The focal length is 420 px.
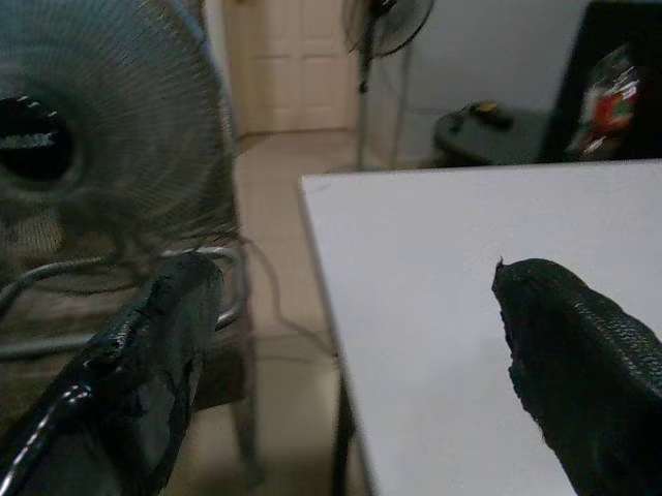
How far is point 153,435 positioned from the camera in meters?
0.067

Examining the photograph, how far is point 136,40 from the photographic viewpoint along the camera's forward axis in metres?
0.497

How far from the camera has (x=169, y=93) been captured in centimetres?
53.0

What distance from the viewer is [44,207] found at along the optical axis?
21.75 inches

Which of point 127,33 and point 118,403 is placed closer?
point 118,403

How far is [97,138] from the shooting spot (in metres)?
0.516

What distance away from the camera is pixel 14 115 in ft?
1.563

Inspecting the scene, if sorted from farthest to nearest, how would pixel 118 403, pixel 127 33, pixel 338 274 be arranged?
1. pixel 127 33
2. pixel 338 274
3. pixel 118 403

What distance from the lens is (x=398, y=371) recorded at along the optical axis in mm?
265

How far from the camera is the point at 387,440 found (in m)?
0.227

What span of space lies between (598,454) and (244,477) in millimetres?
882

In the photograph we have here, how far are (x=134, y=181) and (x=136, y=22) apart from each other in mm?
195

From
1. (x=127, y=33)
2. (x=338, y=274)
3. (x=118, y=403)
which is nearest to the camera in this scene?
(x=118, y=403)

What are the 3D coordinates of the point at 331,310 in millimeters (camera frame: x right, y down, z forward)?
(1, 51, 319)

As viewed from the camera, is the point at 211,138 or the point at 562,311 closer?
the point at 562,311

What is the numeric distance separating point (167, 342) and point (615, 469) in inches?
2.91

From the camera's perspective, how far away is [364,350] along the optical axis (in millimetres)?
282

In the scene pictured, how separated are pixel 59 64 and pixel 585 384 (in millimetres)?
590

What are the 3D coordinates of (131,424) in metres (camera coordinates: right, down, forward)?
(-0.030, 0.027, 0.062)

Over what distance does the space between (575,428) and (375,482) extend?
0.544 ft

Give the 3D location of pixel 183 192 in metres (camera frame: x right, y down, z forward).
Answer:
(-0.214, -0.074, 0.606)

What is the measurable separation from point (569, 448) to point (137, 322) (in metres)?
0.077
